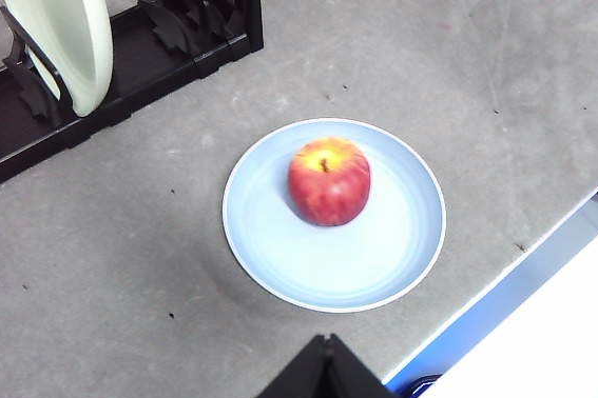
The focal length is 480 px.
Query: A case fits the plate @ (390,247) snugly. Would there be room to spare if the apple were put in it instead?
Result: yes
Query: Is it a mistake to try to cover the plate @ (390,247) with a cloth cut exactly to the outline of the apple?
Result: yes
